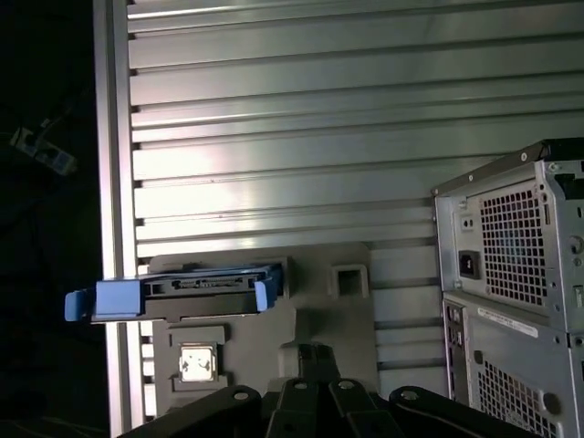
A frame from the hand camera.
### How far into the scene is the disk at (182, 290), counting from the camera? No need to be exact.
21 centimeters

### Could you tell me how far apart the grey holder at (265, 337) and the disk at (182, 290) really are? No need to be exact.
17 centimeters

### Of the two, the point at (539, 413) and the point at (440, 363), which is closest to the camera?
The point at (539, 413)

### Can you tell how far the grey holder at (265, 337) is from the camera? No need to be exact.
35 centimeters

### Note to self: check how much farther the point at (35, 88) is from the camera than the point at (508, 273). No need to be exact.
99 centimeters

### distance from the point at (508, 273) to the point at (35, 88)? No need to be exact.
153 centimeters

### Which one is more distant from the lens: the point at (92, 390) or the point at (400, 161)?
The point at (92, 390)

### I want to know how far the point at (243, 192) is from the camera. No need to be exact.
37 centimeters

